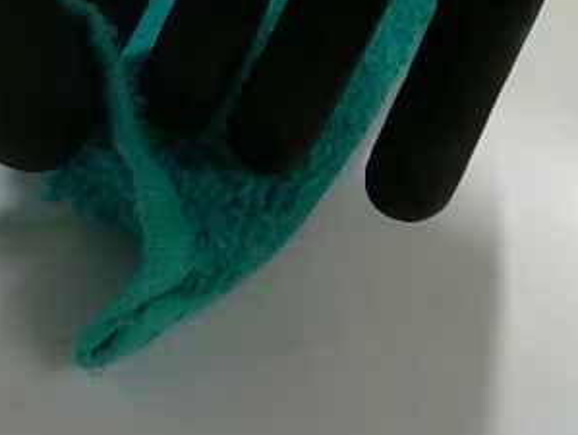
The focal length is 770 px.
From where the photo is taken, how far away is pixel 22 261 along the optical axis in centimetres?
11.8

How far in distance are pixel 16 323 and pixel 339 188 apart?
0.08 metres

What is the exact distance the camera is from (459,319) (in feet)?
0.47

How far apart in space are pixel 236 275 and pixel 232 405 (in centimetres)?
2.7

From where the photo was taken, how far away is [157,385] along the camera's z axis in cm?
10.7

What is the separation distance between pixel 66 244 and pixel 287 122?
1.70 inches

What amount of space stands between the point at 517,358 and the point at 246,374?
51 millimetres

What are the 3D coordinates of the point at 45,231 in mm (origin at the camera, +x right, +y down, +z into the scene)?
(-41, 2, 125)

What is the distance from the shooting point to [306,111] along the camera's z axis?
135 millimetres

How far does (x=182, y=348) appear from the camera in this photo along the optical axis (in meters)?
0.11

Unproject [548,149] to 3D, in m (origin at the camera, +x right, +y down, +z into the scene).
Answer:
(0.070, -0.019, 0.222)

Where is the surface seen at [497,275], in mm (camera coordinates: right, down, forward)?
(41, 11, 159)

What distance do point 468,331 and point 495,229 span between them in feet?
0.14

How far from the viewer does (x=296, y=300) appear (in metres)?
0.13

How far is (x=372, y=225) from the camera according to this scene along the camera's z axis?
0.16 m

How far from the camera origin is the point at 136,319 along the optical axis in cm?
11.0

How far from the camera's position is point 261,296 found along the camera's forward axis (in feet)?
0.42

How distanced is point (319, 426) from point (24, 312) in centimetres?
4.6
